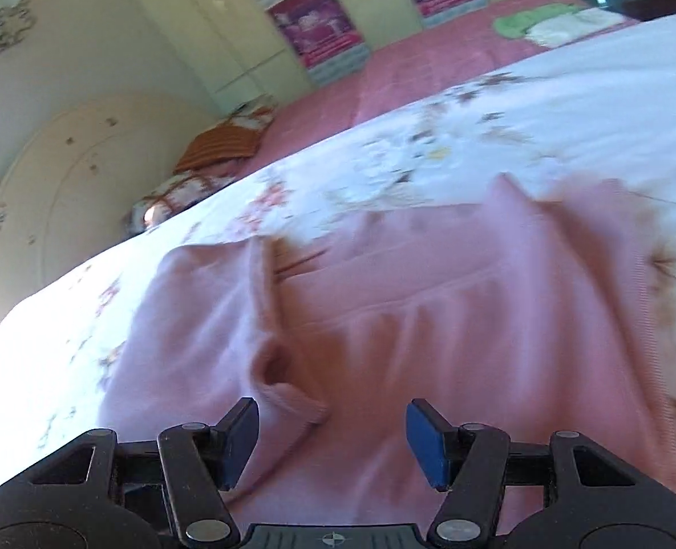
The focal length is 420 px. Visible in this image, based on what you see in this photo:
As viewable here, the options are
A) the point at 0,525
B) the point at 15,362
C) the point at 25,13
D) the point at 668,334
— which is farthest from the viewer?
the point at 25,13

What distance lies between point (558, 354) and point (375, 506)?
0.343 ft

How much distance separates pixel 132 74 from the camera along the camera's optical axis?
6.178 ft

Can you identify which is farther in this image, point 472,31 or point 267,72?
point 267,72

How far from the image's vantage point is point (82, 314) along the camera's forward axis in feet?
1.922

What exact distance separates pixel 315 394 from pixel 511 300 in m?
0.112

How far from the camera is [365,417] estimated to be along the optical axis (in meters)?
0.199

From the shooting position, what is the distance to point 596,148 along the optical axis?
0.805ft

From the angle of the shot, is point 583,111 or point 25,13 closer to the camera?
point 583,111

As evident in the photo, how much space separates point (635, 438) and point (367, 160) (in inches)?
13.29

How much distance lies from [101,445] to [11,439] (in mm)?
610

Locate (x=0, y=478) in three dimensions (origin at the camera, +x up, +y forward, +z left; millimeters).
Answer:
(-273, 401, 472)

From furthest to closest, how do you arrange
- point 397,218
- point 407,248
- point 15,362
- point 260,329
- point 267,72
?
point 267,72
point 15,362
point 397,218
point 407,248
point 260,329

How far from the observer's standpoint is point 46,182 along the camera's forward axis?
1.282m

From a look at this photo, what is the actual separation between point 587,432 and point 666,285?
8.7cm

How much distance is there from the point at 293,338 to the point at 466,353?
110 millimetres

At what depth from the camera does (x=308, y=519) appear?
17.2 cm

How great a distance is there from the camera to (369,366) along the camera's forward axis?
21.9 cm

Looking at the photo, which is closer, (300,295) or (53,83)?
(300,295)

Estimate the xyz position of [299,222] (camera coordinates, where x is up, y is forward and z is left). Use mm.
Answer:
(48, 390, 35)

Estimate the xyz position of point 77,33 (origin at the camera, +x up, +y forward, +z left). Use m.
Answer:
(1.241, 1.589, 1.291)

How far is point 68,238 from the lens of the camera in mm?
1323

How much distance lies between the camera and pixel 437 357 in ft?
0.668
